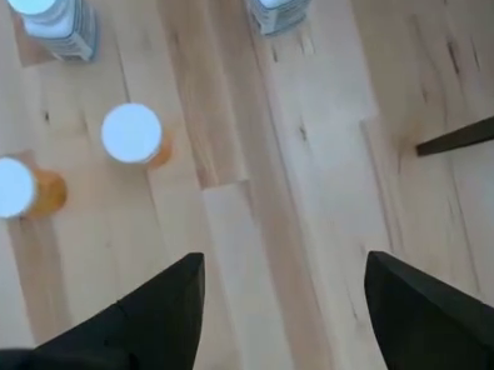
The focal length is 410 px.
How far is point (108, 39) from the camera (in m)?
0.370
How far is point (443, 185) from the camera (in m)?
0.372
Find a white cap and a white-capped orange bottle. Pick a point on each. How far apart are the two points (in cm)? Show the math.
White cap: at (131, 125), depth ≈ 30.2 cm
White-capped orange bottle: at (20, 190), depth ≈ 29.9 cm
Offset in the image plane ≈ 9.6 cm
Depth offset = 30.2 − 29.9 = 0.3 cm
Straight-line distance = √(offset in the image plane² + depth offset²) = √(9.6² + 0.3²) = 9.6 cm
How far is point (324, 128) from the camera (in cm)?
37.1
